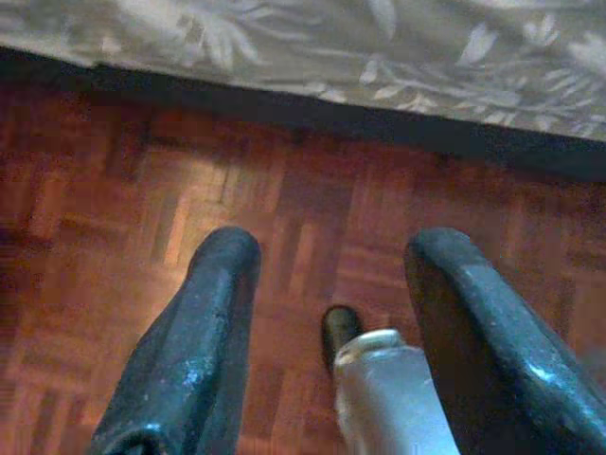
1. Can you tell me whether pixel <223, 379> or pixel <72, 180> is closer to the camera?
pixel <223, 379>
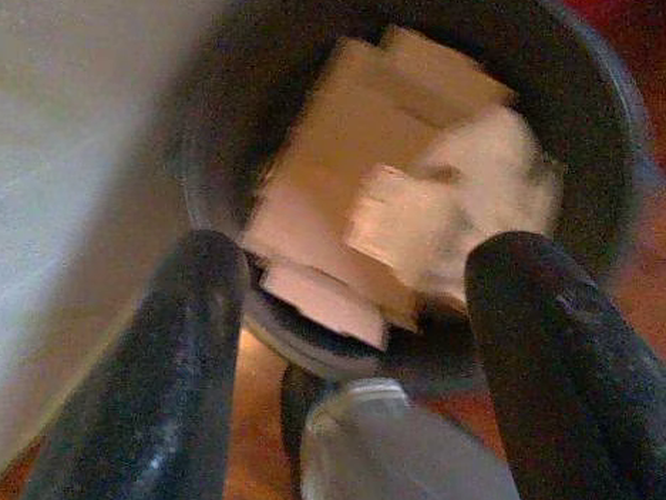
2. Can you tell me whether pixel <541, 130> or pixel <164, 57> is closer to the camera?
pixel <164, 57>
